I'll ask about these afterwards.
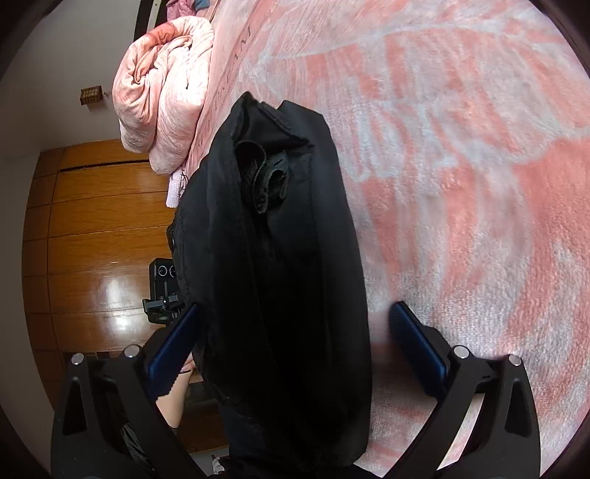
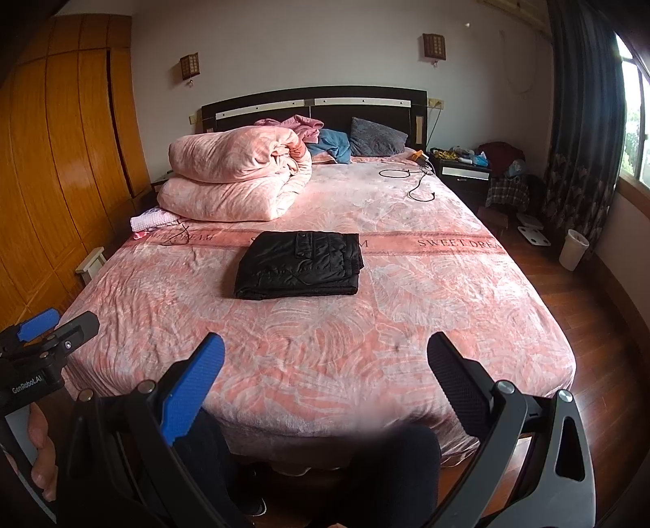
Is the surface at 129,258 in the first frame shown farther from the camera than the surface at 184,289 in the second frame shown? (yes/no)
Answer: yes
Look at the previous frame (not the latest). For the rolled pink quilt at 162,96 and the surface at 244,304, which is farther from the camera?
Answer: rolled pink quilt at 162,96
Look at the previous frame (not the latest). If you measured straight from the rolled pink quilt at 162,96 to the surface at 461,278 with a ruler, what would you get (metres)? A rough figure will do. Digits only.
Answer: 0.87
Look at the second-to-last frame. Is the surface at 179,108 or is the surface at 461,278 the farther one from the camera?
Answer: surface at 179,108
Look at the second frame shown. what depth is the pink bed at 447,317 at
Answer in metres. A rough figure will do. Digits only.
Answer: 0.55
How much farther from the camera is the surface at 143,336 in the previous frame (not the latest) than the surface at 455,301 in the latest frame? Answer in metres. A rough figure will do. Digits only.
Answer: 1.07
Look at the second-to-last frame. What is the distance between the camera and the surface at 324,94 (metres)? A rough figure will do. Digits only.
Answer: 0.13
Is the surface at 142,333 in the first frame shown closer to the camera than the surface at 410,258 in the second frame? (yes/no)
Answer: no
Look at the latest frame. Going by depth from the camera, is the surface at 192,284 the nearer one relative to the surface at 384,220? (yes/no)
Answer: yes
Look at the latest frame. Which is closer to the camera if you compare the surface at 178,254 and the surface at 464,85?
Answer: surface at 178,254
